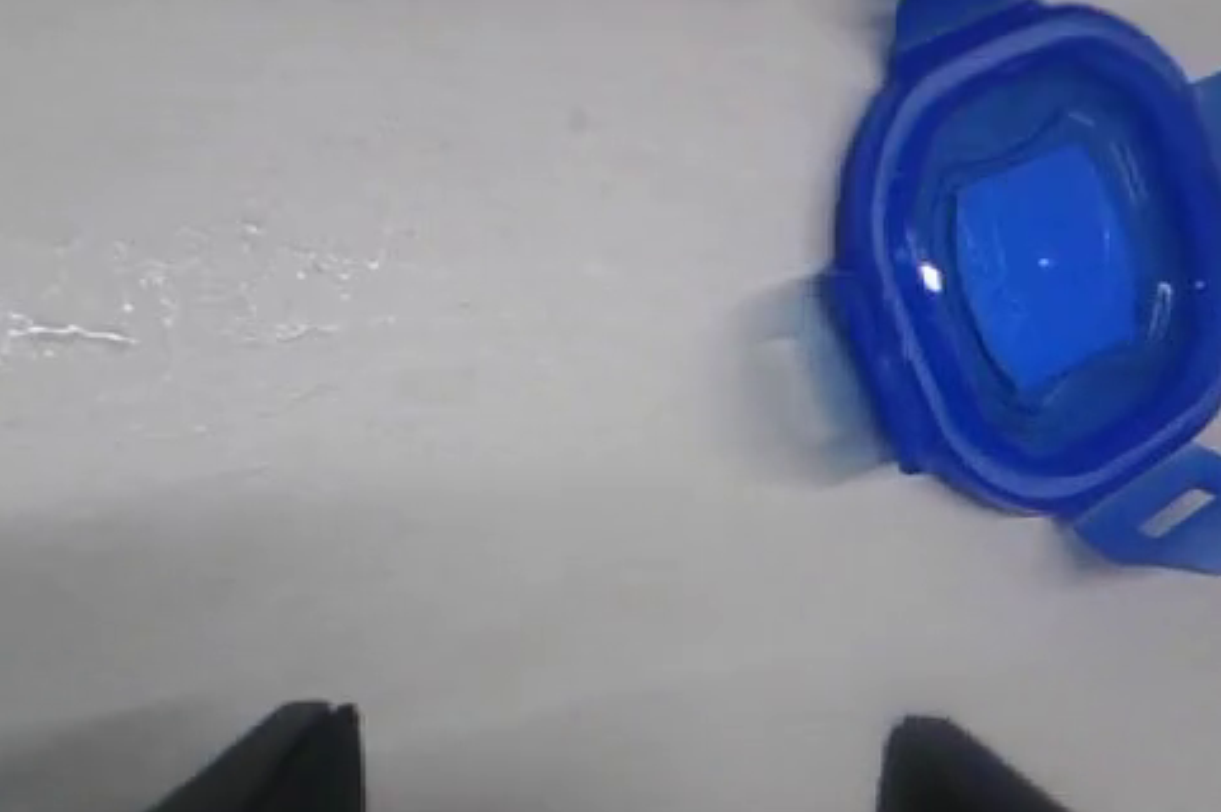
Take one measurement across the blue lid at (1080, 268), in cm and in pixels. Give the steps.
Real size: about 8.7 cm
Edge pixels: (1024, 510), (1137, 31)
Apparent size = sqrt((1137 - 1024)^2 + (510 - 31)^2) = 492 px
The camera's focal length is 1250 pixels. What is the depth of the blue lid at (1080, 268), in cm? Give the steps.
Distance = focal length * real size / apparent size = 1250 * 8.7 / 492 = 22.1 cm
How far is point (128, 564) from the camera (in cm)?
15.4
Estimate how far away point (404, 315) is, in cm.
16.9
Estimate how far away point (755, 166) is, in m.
0.194
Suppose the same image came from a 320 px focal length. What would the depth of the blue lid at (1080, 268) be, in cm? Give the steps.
Distance = focal length * real size / apparent size = 320 * 8.7 / 492 = 5.7 cm
